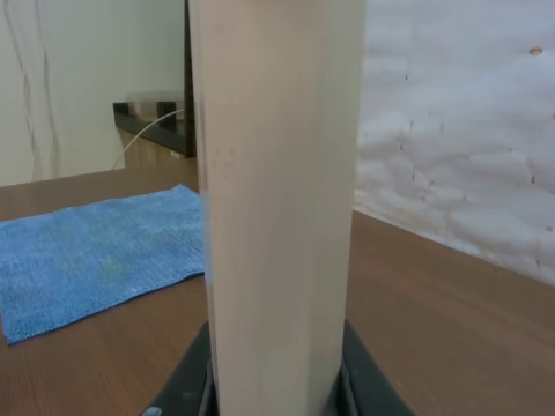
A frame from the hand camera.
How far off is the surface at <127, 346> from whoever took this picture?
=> 32.8 cm.
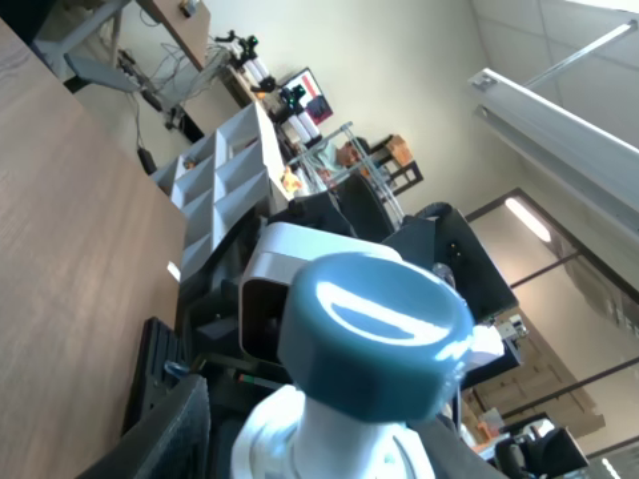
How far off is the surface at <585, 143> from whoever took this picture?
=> 329.5 cm.
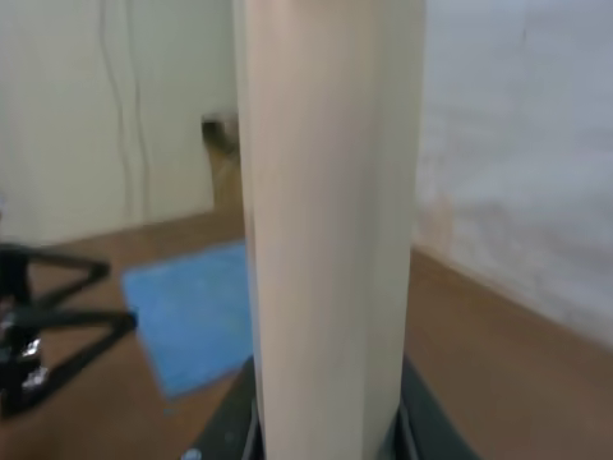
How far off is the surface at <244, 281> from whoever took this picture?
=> 68.1 cm.
